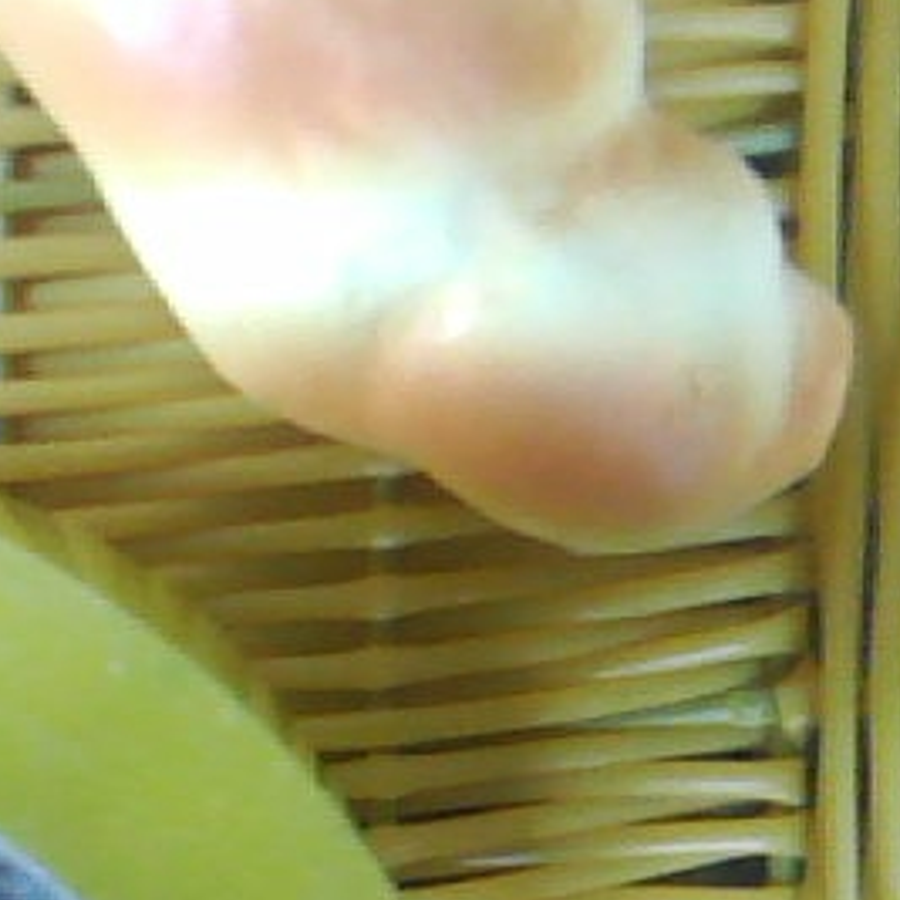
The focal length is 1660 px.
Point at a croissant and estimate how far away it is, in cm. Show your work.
Position in the image: (389, 166)
Edge pixels: (180, 315), (635, 6)
Span in the image = sqrt((635 - 180)^2 + (315 - 6)^2) = 550 px
Physical span ≈ 3.6 cm
Depth = focal length * physical span / span in the image = 1660 * 3.6 / 550 = 10.9 cm
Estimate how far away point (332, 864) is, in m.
0.095
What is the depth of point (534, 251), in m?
0.107
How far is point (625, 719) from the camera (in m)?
0.145
